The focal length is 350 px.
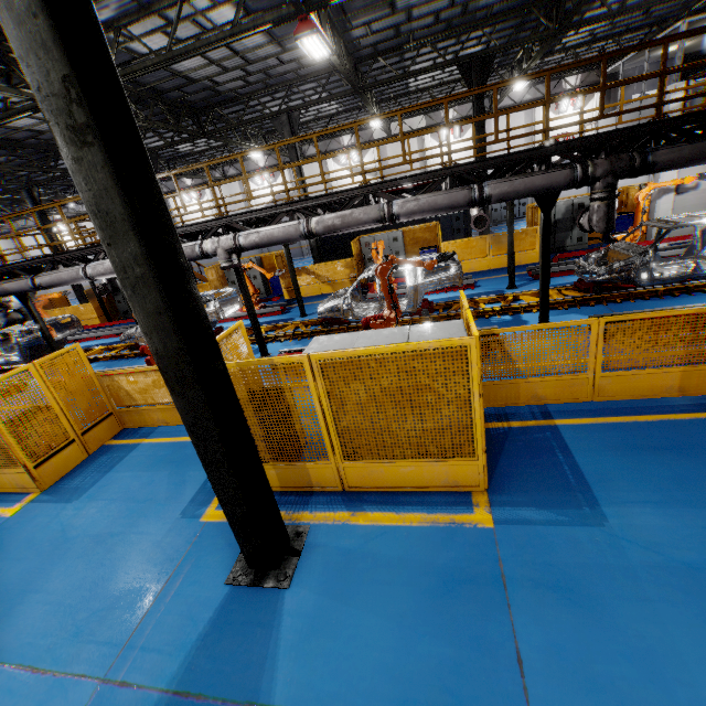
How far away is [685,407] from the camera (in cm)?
548

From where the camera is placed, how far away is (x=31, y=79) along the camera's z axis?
2.42m

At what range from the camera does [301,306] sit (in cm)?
1434

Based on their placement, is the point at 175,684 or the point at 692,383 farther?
the point at 692,383

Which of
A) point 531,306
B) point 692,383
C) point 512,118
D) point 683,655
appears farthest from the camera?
point 512,118

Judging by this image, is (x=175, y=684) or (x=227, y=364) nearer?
(x=175, y=684)

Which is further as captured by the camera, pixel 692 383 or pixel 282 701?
pixel 692 383

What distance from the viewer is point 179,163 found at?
1081 inches

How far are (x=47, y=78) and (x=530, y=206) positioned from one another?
56.8 feet

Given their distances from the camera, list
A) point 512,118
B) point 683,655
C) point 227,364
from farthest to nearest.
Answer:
point 512,118, point 227,364, point 683,655

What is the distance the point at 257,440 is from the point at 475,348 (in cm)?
367

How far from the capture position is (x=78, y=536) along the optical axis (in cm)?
545

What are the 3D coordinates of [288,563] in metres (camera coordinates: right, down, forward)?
(-0.79, 2.57, 4.32)

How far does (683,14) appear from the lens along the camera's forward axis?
17.0 metres

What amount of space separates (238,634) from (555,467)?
4.40 meters

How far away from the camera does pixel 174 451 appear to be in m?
7.12

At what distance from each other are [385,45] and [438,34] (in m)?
2.06

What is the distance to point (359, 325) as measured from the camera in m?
11.6

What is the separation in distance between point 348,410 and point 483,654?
2828 millimetres

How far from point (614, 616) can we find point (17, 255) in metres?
56.6

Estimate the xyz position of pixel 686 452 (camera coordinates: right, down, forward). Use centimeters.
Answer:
(444, 133, 470)

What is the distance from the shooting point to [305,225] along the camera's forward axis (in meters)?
8.63

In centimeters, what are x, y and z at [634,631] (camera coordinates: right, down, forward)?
(246, 243, 308)
